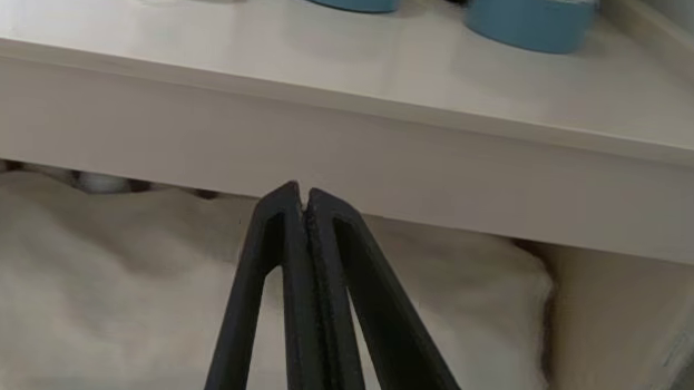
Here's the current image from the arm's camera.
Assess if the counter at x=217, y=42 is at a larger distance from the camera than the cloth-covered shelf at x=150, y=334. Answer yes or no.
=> no
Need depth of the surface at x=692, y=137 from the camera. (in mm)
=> Roughly 616 mm from the viewpoint.
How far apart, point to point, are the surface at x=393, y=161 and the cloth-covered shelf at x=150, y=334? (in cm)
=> roughly 37.3 cm
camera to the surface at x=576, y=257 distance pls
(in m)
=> Depth: 0.886 m.
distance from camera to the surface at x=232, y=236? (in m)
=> Its depth is about 0.820 m.
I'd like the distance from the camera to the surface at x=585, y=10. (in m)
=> The camera is 0.751 m from the surface at x=585, y=10.
